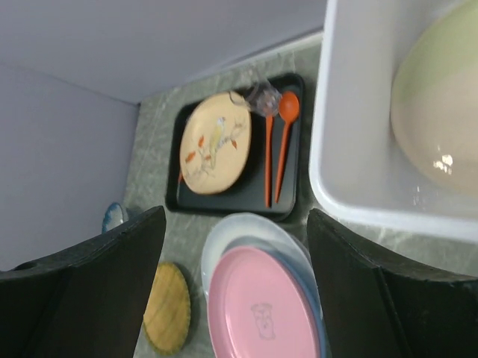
> Which sideways move, left or right, gets the gripper away from the pink plate at column 259, row 313?
Left.
> Is advancing the gripper 6 cm enough to take its fingertips past the pink plate at column 259, row 313?
Yes.
> So if the white plate at column 243, row 227 were to go to where the pink plate at column 259, row 313 is, what's that move in the camera's left/right, up/down and forward/back?
2.1 cm to the right / 10.9 cm down / 2.2 cm back.
